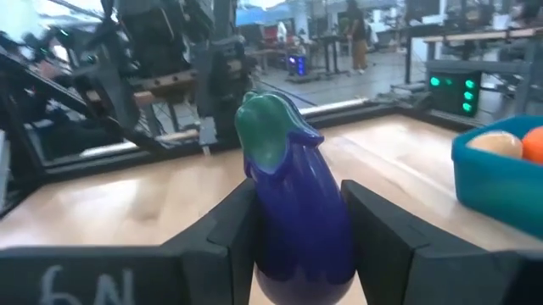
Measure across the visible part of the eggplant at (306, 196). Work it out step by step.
Physical size ~ 2.5 cm
Edge pixels: (260, 202), (339, 192)
Size in pixels = sqrt((339 - 260)**2 + (202 - 192)**2) = 80 px
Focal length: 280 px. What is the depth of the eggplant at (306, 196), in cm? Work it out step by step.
Depth = focal length * physical size / size in pixels = 280 * 2.5 / 80 = 8.8 cm
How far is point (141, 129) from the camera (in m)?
0.516
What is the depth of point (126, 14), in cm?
27.1
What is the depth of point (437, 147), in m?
0.418
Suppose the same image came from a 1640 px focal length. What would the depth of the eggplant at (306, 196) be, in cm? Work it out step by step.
Depth = focal length * physical size / size in pixels = 1640 * 2.5 / 80 = 51.2 cm
